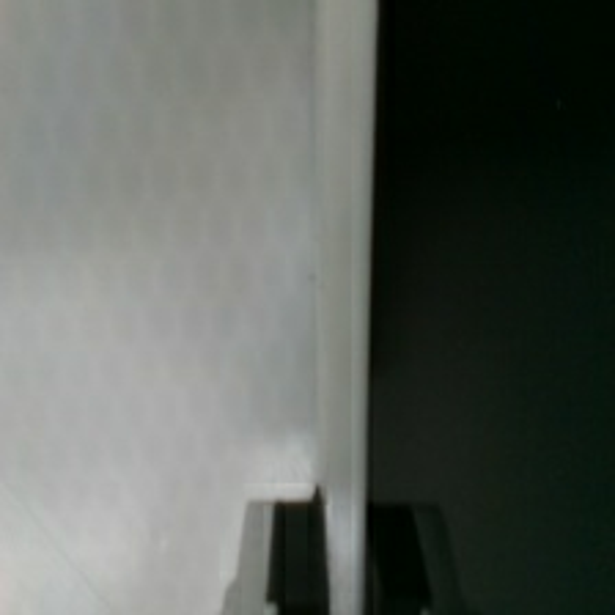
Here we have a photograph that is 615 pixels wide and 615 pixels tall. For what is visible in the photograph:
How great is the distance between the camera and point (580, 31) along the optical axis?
9.1cm

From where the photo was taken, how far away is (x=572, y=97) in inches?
3.69

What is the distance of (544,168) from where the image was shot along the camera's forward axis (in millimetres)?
96

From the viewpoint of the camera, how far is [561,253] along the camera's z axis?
10.0 cm

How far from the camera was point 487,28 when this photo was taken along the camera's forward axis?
0.09 meters
